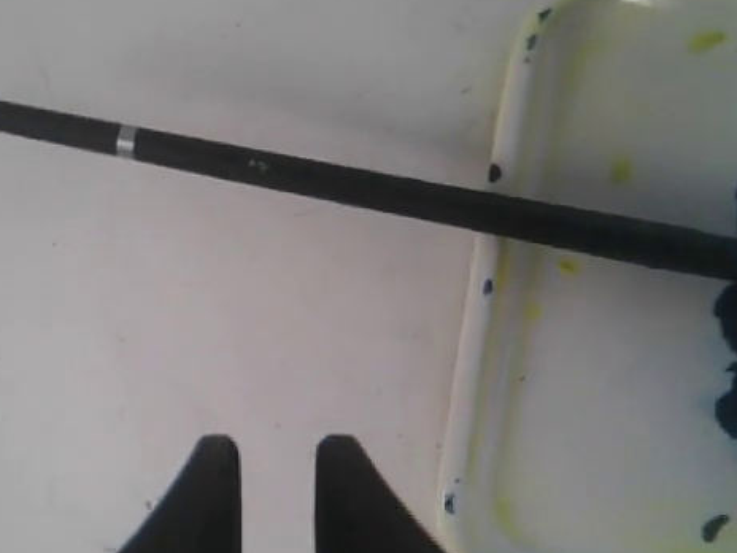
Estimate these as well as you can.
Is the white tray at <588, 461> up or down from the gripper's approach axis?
down

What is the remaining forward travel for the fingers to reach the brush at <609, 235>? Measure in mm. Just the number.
117

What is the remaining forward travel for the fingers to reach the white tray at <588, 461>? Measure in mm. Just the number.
108

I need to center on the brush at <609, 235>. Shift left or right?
right

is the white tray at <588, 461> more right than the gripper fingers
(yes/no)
Yes

